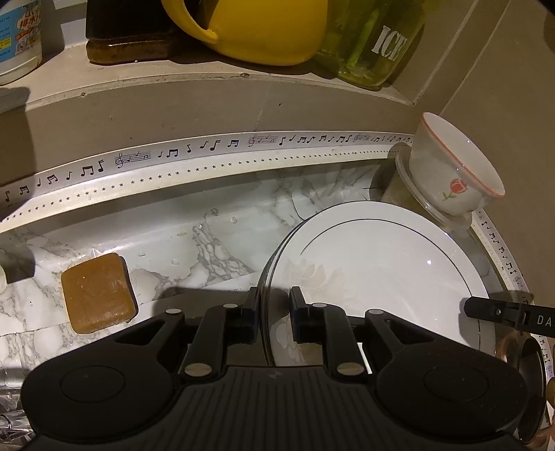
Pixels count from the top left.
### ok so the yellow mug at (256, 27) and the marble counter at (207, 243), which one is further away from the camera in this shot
It's the marble counter.

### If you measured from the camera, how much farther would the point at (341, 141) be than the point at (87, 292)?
Close to 0.094 m.

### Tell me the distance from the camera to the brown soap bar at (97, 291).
The depth is 0.140 m.

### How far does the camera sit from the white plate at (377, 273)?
Its depth is about 0.205 m.

